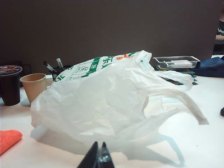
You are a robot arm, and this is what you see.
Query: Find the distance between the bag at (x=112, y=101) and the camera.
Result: 31.2cm
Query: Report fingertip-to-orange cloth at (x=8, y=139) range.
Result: 34.1cm
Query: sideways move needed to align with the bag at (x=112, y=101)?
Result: 0.2cm to the right
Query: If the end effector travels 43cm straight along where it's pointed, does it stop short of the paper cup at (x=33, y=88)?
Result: No
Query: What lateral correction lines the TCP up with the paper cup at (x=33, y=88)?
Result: 23.6cm to the left
